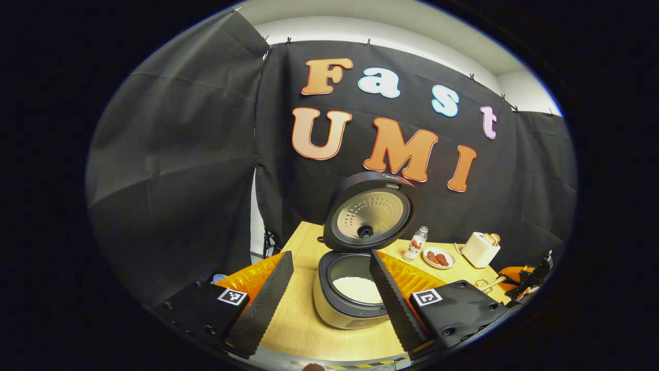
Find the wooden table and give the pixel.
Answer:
[295, 330]

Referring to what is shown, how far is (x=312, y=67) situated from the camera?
72.0 cm

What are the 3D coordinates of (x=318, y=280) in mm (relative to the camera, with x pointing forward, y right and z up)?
(336, -24, -249)

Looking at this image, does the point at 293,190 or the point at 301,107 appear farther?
the point at 293,190

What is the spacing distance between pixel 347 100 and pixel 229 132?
0.63m

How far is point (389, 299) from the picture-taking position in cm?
8.1

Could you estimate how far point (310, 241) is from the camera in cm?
73.0

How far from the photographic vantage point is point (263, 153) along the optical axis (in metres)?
0.93

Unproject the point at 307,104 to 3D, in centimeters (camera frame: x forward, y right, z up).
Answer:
(79.6, -11.8, 52.1)

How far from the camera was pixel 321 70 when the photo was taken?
721 mm

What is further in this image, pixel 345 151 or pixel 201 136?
pixel 345 151

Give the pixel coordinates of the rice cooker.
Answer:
(350, 296)

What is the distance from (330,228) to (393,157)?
59.5 centimetres

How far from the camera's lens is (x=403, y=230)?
39.9 centimetres

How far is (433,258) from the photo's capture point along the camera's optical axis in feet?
2.06

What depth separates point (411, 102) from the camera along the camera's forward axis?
0.70 metres

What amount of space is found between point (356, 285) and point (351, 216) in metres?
0.26

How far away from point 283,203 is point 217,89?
88.8 centimetres

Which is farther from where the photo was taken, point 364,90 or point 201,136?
point 364,90
